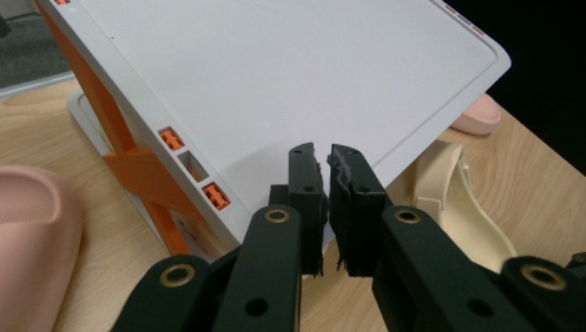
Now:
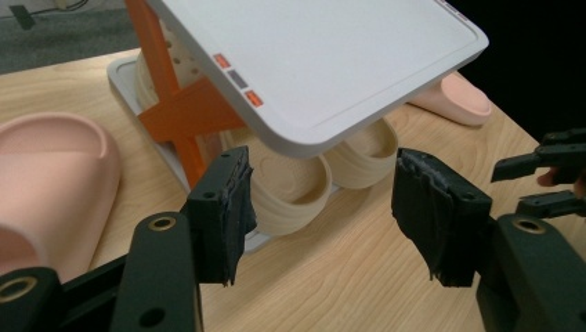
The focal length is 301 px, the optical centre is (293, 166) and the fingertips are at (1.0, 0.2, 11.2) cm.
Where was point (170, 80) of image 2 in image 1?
[124, 138]
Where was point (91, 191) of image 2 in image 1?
[40, 266]
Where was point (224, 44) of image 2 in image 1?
[176, 111]
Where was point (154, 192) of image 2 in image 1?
[125, 248]
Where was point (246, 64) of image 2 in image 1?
[208, 137]
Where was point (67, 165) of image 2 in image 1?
[7, 239]
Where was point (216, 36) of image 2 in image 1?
[165, 99]
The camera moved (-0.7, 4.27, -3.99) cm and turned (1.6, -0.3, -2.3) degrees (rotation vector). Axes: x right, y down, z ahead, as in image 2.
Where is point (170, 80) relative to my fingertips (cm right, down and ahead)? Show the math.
Match in image 1: (124, 138)
Lens distortion: small
Corrected for the turn = (124, 138) rotated by (-1.6, 0.3, 2.3) degrees = (128, 140)
Disparity in y = 140 - 80 = 60 px
Pixels from centre = 140 - 166 = -26 px
Depth = (focal length * move down - pixels from centre * move ahead) / disparity = (301 * 4.27 - (-26) * (-3.99)) / 60 = (1285.27 - 103.74) / 60 = 1181.53 / 60 = 19.7 cm
Right of the camera = (x - centre x) * depth / focal length = (170 - 293) * 19.7 / 301 = -8.1 cm
Down from the camera = (y - centre y) * depth / focal length = (80 - 166) * 19.7 / 301 = -5.6 cm
Offset = (right, down, depth) - fingertips = (-8.1, -5.6, 19.7) - (1.0, 0.2, 11.2) = (-9.1, -5.8, 8.5) cm
Between the fingers? no
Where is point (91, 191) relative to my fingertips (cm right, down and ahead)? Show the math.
Match in image 1: (40, 266)
Lens distortion: small
Corrected for the turn = (40, 266) rotated by (-1.6, 0.3, 2.3) degrees = (36, 265)
Disparity in y = 265 - 191 = 74 px
Pixels from centre = 265 - 166 = 99 px
Depth = (focal length * move down - pixels from centre * move ahead) / disparity = (301 * 4.27 - 99 * (-3.99)) / 74 = (1285.27 - (-395.01)) / 74 = 1680.28 / 74 = 22.7 cm
Right of the camera = (x - centre x) * depth / focal length = (91 - 293) * 22.7 / 301 = -15.2 cm
Down from the camera = (y - centre y) * depth / focal length = (191 - 166) * 22.7 / 301 = 1.9 cm
Offset = (right, down, depth) - fingertips = (-15.2, 1.9, 22.7) - (1.0, 0.2, 11.2) = (-16.2, 1.7, 11.5) cm
Between the fingers? no
